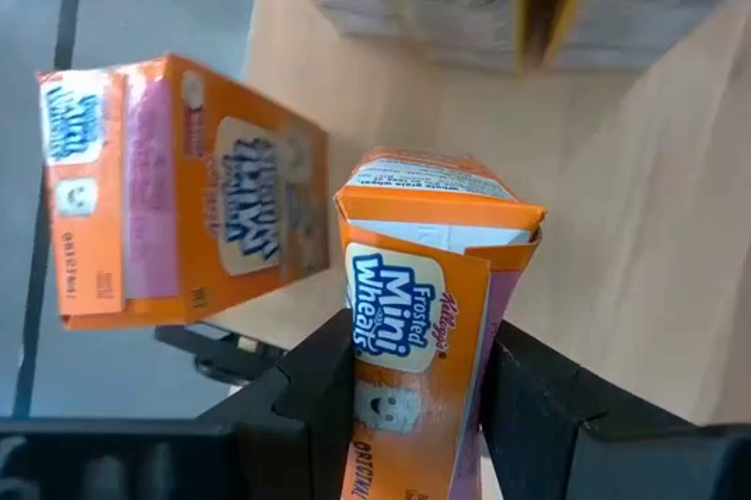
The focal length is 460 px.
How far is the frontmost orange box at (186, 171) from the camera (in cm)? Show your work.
Actual size ≈ 7.0 cm
Edges: (178, 57), (198, 318)
Apparent size = √((198 - 178)² + (318 - 57)²) = 262 px
Distance = focal length × actual size / apparent size = 460 × 7.0 / 262 = 12.3 cm
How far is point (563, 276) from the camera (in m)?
0.207
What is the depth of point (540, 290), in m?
0.210
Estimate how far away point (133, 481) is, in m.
0.037
